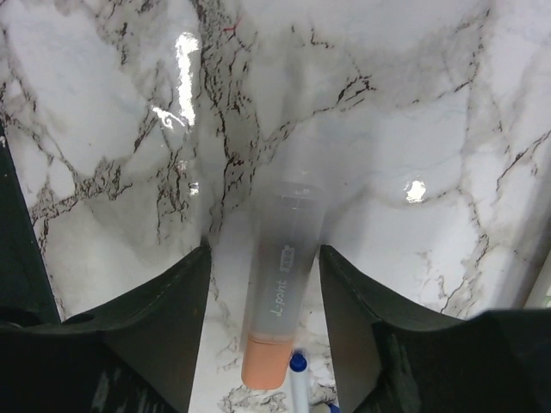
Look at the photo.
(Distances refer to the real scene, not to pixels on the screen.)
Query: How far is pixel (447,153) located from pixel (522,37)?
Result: The 3D distance between pixel (447,153) and pixel (522,37) comes to 4.1 centimeters.
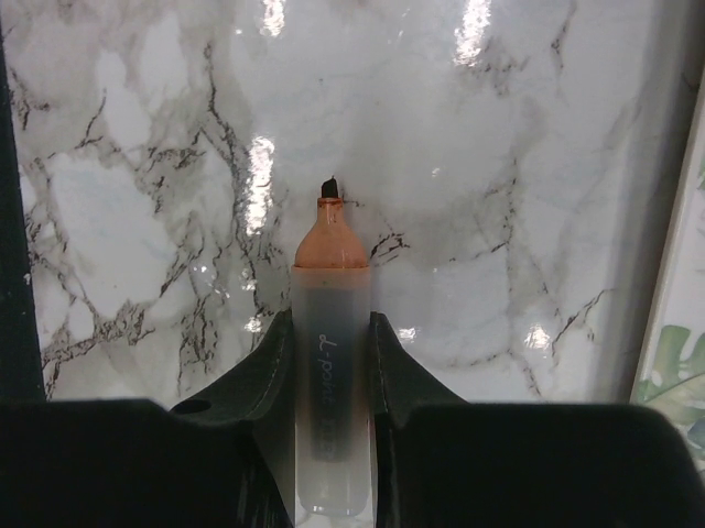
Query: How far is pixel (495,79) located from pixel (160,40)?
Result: The 3D distance between pixel (495,79) and pixel (160,40) comes to 9.6 centimeters.
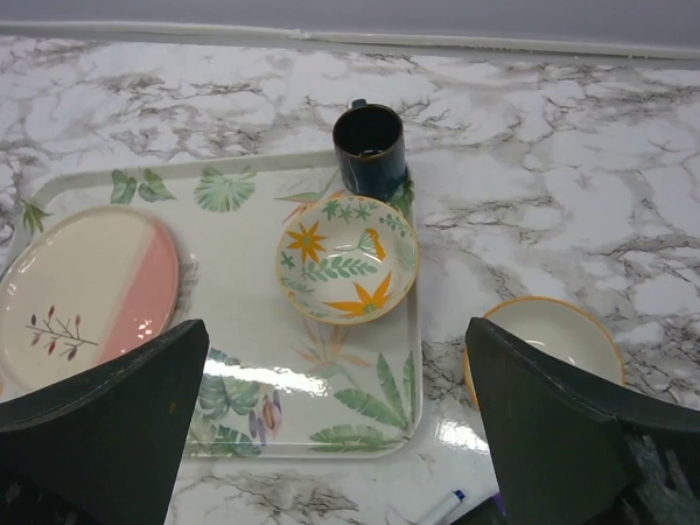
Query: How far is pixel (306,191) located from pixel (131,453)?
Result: The 3D distance between pixel (306,191) and pixel (131,453) comes to 40.7 centimeters.
